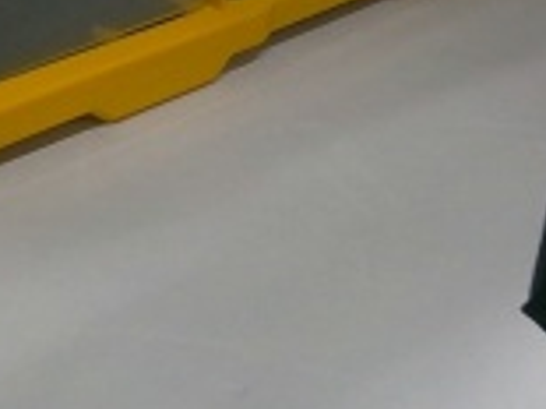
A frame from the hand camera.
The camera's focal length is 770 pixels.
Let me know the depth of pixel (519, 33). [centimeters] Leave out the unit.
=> 34.9
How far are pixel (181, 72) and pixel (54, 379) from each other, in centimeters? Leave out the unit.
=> 13.6
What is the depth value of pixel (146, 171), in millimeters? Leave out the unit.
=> 255
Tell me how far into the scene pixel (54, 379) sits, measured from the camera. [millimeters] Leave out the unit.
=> 186
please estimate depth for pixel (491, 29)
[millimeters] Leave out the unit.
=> 350
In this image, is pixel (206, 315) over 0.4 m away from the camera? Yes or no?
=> No.
